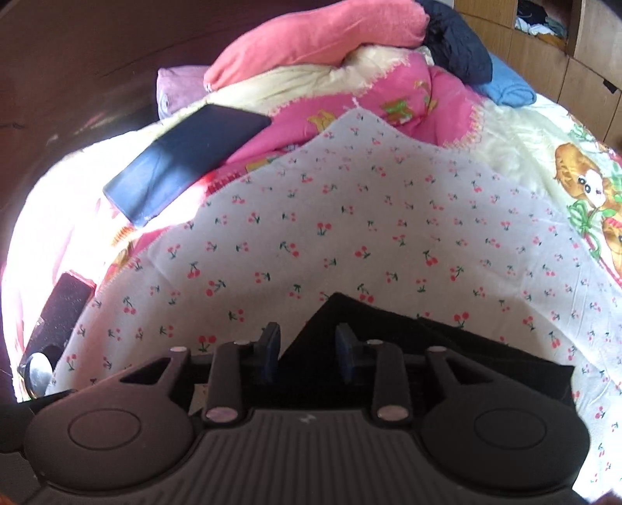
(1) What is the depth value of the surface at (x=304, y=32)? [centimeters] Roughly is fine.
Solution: 39 centimeters
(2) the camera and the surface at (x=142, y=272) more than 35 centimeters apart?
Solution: no
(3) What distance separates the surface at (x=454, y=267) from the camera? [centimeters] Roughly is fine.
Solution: 26 centimeters
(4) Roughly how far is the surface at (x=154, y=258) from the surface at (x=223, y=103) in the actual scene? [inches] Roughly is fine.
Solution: 13 inches
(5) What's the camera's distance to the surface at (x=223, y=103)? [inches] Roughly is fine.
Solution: 17 inches
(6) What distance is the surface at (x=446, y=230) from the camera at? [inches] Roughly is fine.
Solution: 11 inches
